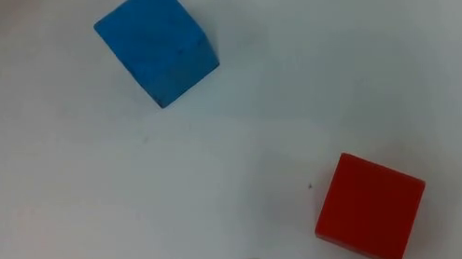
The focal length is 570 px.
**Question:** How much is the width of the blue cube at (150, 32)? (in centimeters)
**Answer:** 6.6 centimeters

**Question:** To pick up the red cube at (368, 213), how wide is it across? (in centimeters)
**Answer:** 4.7 centimeters

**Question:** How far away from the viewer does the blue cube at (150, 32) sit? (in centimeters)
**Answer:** 34.0 centimeters

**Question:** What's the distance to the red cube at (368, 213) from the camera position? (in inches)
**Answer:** 12.1 inches

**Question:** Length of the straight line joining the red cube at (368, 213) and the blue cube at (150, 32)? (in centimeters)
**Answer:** 16.7 centimeters

